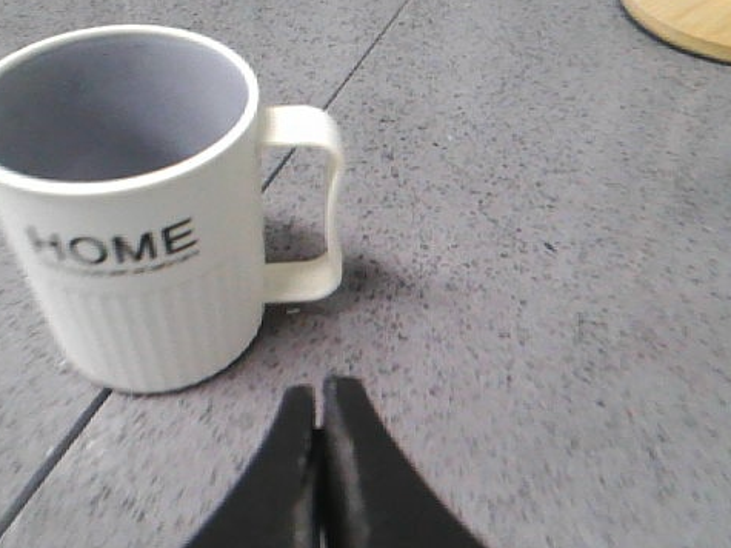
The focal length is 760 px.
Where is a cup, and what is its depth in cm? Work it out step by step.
Position in the image: (114, 140)
Endpoints: (91, 30), (251, 339)
Apparent size = √((251 − 91)² + (339 − 30)²) = 348 px
Actual size ≈ 11.2 cm
Distance = focal length × actual size / apparent size = 760 × 11.2 / 348 = 24.5 cm
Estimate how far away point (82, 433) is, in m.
0.245
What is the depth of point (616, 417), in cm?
24.8
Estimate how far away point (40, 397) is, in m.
0.254
